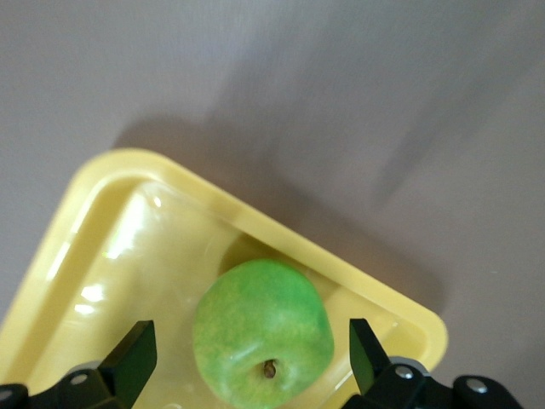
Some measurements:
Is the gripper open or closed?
It is open.
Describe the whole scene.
A shiny yellow tray sits at an angle on a plain grey surface, with a round green apple in it. Two black gripper fingers reach in from the bottom edge of the photo, and soft shadows fall across the grey surface.
Could you estimate how far the apple seen at column 264, row 332 is from the camera? (Unit: cm) Round it.
16
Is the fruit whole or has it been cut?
The fruit looks whole, with no cuts in the part that shows.
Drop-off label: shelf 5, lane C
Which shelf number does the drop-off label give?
The label gives shelf 5.
